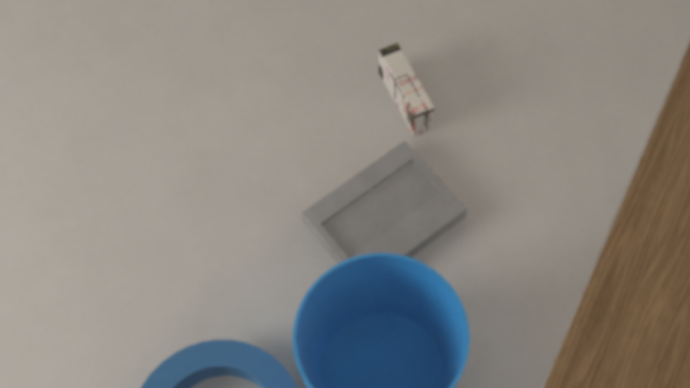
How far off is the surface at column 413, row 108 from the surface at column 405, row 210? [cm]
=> 7.6
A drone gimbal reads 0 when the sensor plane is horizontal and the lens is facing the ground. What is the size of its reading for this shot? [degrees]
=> 26
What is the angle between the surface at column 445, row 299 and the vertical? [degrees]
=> 5
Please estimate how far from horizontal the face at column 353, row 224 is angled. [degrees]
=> 0
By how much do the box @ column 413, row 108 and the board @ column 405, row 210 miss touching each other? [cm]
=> 1.3
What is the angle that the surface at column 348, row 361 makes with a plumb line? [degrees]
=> 90
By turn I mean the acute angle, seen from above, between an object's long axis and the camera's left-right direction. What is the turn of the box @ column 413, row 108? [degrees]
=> 66
